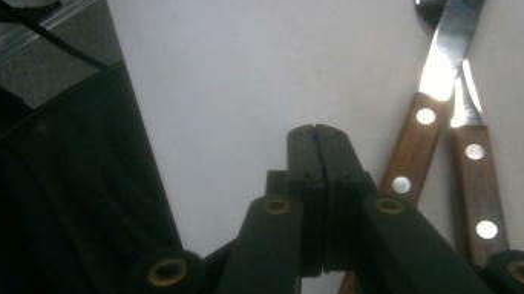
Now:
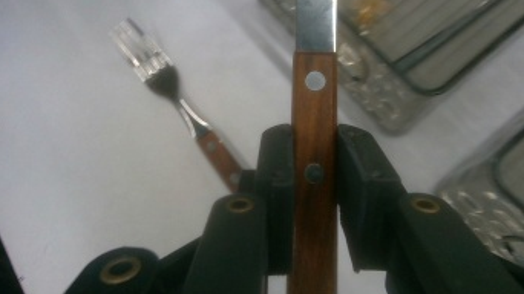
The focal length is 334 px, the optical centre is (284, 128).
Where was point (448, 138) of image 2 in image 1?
out of view
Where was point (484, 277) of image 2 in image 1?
on the gripper
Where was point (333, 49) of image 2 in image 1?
moved
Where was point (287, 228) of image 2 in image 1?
on the gripper
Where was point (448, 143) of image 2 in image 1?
out of view
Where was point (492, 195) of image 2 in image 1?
out of view
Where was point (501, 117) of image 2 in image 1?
out of view
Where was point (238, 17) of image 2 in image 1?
out of view
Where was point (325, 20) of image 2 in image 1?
moved
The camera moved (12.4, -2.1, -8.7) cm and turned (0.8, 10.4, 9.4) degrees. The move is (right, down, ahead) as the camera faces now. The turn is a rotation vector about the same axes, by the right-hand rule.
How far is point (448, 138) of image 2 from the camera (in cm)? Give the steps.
In image 1: out of view, so can't triangulate
Depth by eye ≈ 21.1 cm
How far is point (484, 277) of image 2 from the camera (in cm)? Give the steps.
In image 1: it moves with the camera, so can't triangulate
Depth by eye ≈ 4.8 cm
